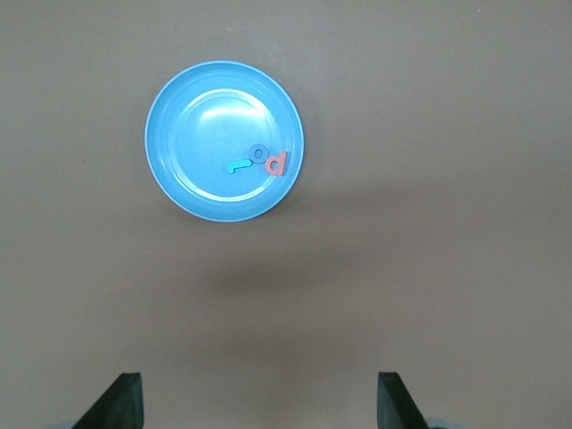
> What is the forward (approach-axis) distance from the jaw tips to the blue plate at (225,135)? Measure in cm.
36.7
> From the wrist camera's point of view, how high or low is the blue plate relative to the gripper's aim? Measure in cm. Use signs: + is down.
-15.3
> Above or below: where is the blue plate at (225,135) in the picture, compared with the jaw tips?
above
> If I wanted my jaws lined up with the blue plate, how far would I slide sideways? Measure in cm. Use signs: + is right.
-7.0
